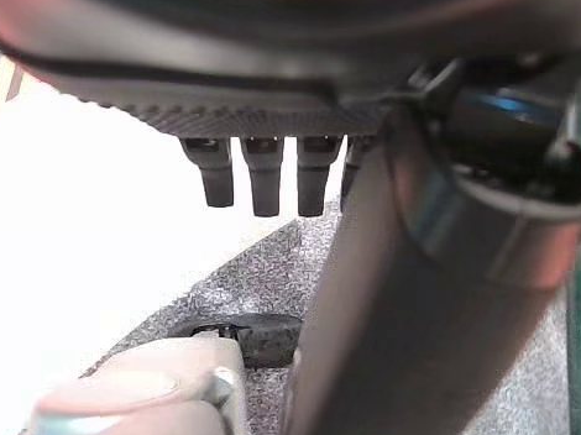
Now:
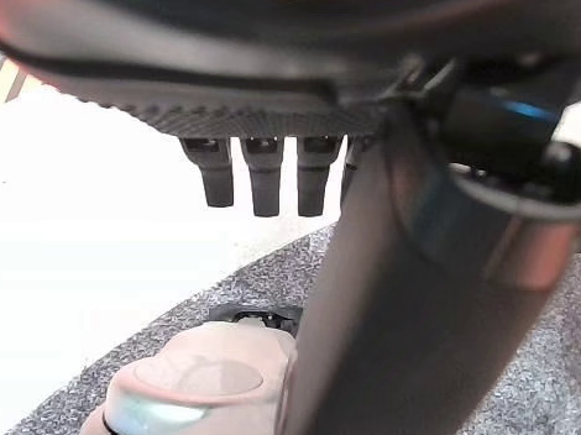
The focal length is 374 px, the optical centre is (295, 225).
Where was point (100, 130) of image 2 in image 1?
[35, 163]
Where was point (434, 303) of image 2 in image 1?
on the gripper
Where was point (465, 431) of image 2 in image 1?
hidden
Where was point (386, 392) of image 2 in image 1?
on the gripper
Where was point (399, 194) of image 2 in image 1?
on the gripper
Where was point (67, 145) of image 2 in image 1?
[2, 182]
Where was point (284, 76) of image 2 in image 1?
on the gripper
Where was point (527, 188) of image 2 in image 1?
on the gripper
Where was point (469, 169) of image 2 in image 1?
on the gripper
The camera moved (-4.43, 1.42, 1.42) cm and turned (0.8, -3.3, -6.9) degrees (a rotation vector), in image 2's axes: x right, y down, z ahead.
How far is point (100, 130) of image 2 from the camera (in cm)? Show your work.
Match in image 1: (35, 163)
Lens distortion: small
Corrected for the turn = (35, 163) rotated by (-0.8, 3.3, 6.9) degrees = (75, 142)
Shift in x = 75 - 100 = -25 px
Pixels from centre = 75 - 295 = -220 px
Depth = (focal length * move right - pixels from centre * move ahead) / shift = (374 * (-4.43) - (-220) * 1.42) / (-25) = (-1656.82 - (-312.4)) / (-25) = -1344.42 / (-25) = 53.8 cm
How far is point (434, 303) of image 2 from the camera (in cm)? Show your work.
Match in image 1: it moves with the camera, so can't triangulate
Depth: about 6.5 cm
